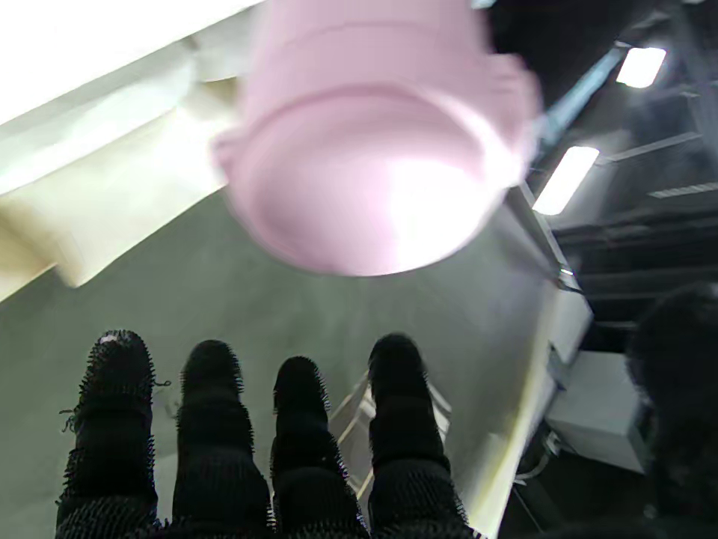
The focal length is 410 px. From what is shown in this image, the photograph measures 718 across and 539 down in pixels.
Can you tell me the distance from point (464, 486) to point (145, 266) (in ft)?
2.468

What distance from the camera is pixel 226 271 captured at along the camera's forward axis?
679 millimetres

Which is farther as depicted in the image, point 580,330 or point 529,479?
point 580,330

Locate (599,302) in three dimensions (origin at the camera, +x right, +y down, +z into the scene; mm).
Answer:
(1462, 206, 2696)

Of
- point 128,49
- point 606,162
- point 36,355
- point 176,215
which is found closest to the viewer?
point 128,49

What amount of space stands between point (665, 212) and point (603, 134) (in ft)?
3.527

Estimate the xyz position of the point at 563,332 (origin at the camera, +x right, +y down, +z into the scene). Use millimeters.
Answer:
(1157, 363, 2487)

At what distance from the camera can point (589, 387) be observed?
2.365 meters

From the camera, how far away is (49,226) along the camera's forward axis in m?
0.501

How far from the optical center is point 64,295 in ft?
1.639

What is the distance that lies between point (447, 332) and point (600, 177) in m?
3.487

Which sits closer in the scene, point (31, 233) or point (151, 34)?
point (151, 34)

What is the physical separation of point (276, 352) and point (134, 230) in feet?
1.003

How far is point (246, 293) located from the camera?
696 mm

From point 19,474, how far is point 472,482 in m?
0.801

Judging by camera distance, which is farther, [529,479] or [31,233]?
[529,479]

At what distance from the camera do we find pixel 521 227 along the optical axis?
1.392 metres

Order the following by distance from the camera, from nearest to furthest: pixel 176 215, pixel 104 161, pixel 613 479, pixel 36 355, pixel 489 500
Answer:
pixel 36 355, pixel 104 161, pixel 176 215, pixel 489 500, pixel 613 479

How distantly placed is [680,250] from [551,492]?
1713 mm

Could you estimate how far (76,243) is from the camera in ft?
1.709

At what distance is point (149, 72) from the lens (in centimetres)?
59.4

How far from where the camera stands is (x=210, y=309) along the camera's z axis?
645 millimetres

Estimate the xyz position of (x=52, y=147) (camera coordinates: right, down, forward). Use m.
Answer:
(-0.411, -0.165, 0.503)
